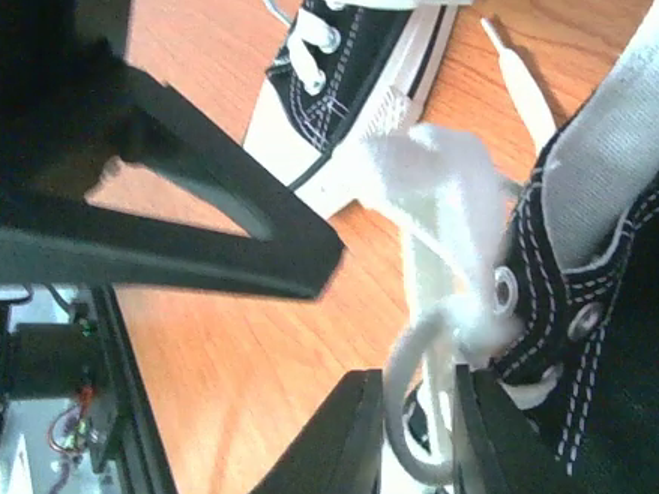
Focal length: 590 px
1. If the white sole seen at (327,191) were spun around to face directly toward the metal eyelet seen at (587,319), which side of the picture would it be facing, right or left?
right
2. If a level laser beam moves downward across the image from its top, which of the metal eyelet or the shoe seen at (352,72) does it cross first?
the shoe
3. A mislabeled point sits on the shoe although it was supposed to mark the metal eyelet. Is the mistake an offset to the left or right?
left
